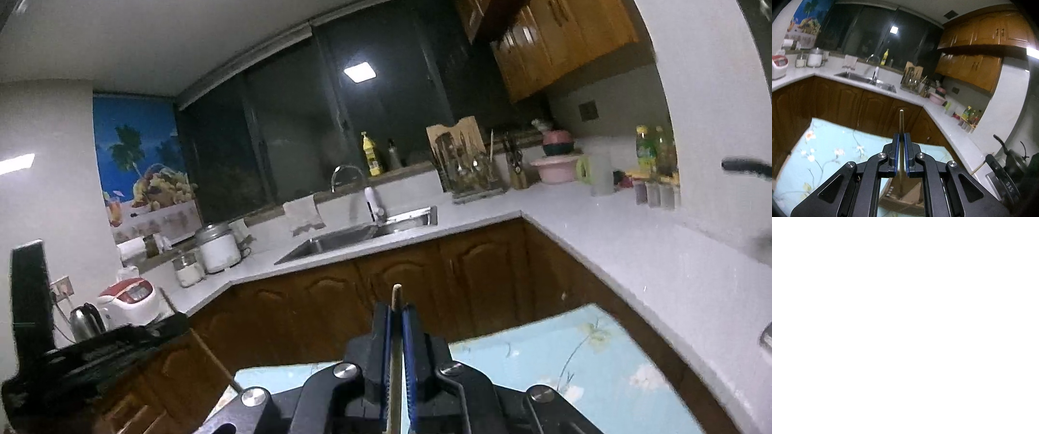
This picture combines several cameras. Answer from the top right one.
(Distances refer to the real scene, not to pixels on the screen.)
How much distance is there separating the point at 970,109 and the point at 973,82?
369 millimetres

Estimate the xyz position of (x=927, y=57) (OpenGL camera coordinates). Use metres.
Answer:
(0.492, 0.933, -1.652)

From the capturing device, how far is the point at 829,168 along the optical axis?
0.245 metres

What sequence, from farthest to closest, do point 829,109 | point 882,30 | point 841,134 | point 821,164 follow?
1. point 882,30
2. point 829,109
3. point 841,134
4. point 821,164

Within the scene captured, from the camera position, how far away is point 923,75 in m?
1.744

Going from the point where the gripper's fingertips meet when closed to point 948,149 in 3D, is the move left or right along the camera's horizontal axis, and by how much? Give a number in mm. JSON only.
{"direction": "right", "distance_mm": 342}

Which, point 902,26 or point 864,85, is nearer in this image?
point 864,85

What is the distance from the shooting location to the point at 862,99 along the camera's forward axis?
1.114m

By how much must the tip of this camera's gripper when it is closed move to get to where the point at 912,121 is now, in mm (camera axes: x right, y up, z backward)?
(154, -122, -1193)

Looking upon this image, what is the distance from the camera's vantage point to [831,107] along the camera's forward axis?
1.093 metres

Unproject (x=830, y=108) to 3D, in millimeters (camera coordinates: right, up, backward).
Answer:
(-889, 16, -1095)

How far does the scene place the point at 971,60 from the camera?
86.9 centimetres

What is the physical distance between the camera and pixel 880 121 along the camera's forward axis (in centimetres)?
126.7

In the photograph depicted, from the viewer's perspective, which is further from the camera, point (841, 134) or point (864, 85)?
point (864, 85)

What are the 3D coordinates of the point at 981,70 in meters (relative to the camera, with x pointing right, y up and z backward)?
(0.809, 0.393, -0.732)

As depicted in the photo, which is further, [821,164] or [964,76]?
[964,76]

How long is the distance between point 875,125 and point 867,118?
0.142 meters

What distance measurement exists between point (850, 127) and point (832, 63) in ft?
3.687

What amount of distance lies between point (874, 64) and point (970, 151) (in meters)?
1.630

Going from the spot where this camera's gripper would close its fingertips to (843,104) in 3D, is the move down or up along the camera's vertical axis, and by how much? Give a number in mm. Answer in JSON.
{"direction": "up", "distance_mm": 102}

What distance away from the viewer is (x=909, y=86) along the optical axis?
150.2 centimetres

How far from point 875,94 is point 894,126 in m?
0.475

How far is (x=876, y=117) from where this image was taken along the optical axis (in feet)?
4.035

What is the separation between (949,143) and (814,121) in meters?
0.842

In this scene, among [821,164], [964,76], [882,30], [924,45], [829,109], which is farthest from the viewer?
[924,45]

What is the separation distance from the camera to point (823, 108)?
107.7 cm

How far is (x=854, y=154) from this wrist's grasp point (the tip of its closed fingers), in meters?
0.316
